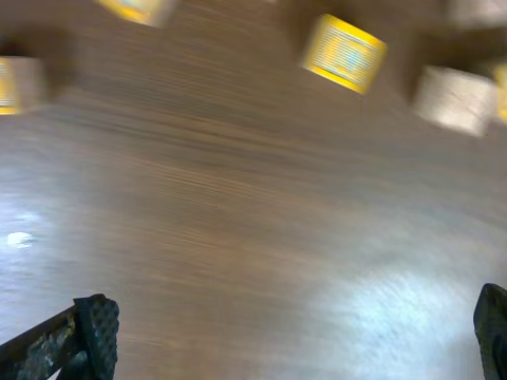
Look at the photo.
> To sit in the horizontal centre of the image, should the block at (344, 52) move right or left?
Left.
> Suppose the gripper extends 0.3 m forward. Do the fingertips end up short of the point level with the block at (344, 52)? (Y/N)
N.
